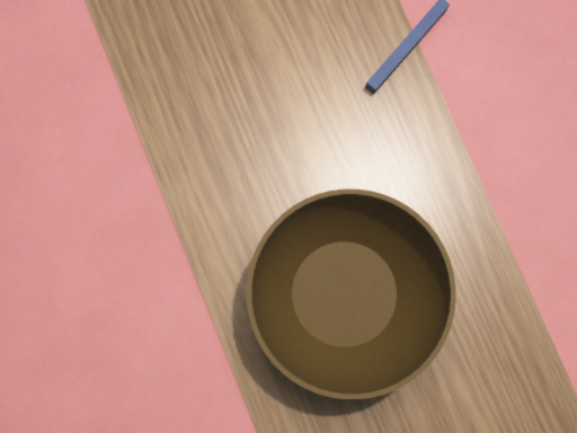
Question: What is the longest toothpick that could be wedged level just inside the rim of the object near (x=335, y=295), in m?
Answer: 0.121 m

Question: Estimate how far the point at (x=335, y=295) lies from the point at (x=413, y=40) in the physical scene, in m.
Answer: 0.189 m

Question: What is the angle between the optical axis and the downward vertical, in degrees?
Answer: 7°

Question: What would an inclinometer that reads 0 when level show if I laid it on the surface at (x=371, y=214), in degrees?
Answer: 70°

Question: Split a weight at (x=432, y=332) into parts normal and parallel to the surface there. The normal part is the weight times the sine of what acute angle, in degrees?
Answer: 13°

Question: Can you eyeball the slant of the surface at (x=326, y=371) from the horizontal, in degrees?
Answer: 67°

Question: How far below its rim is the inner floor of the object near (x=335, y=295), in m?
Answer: 0.066 m

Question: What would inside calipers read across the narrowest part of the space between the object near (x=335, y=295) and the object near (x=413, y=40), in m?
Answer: 0.090 m

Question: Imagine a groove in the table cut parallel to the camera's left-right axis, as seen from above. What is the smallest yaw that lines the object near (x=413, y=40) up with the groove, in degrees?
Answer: 49°

